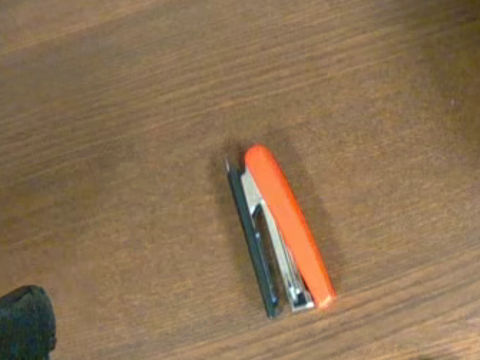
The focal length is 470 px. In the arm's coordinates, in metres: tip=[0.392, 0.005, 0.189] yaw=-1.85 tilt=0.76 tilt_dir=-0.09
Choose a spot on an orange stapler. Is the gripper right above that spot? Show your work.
Orange stapler: pixel (264, 198)
Spot straight below the gripper: (337, 291)
Error right in the image ~ -0.041 m
Error up in the image ~ 0.054 m
Image right, in the arm's axes = (cos(yaw), sin(yaw)) = (cos(-1.85), sin(-1.85)) = (-0.276, -0.961)
Image up, in the arm's axes = (-sin(yaw), cos(yaw)) = (0.961, -0.276)
Move = error right * image right + error up * image up = -0.041 * (-0.276, -0.961) + 0.054 * (0.961, -0.276) = (0.063, 0.024) m
Goal = tip + move = (0.392, 0.005) + (0.063, 0.024) = (0.455, 0.029) m
Distance to move = sqrt(0.063**2 + 0.024**2) = 0.067 m
Lined up (within 0.02 m)? 0.067 >= 0.02, so no
